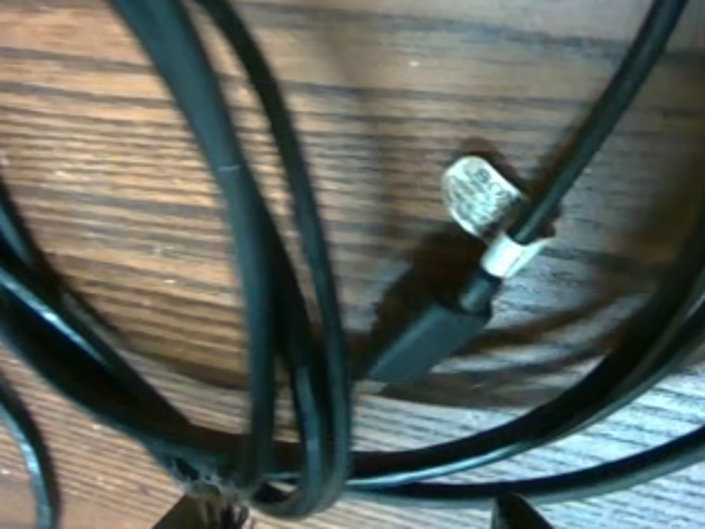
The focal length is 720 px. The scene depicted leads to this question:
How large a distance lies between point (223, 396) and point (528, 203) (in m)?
0.078

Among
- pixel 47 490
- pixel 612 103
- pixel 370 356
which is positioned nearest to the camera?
pixel 612 103

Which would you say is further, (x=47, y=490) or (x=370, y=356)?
(x=47, y=490)

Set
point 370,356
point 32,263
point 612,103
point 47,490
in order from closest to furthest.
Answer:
point 612,103 → point 370,356 → point 32,263 → point 47,490

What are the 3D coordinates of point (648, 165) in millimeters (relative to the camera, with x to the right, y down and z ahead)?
(38, -13, 92)

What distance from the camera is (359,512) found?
0.149 m

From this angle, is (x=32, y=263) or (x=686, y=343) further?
(x=32, y=263)

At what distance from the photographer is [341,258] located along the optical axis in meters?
0.119

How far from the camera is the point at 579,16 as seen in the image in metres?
0.087

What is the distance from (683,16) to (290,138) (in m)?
0.056

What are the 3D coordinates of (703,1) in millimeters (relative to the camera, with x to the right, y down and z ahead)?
(40, -30, 81)

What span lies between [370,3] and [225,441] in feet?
0.294

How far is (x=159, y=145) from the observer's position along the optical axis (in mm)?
123

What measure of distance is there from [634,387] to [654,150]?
0.116 ft

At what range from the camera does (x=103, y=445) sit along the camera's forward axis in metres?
0.174

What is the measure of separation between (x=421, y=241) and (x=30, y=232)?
0.083 m

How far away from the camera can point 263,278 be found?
0.110 metres

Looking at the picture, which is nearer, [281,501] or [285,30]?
[285,30]

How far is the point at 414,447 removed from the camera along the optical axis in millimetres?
134

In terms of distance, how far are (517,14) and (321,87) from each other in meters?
0.030

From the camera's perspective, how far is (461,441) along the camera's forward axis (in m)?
0.124

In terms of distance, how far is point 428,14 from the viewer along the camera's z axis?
9.5 cm

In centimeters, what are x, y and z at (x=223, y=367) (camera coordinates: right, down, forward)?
(-2.5, 2.0, 14.4)
